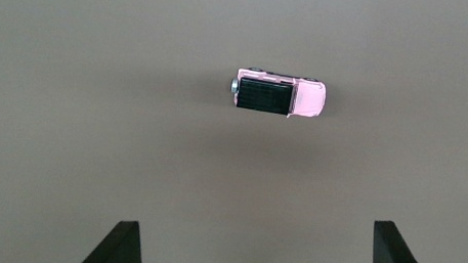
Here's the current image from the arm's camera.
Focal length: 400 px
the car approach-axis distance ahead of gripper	36 cm
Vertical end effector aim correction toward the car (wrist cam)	up
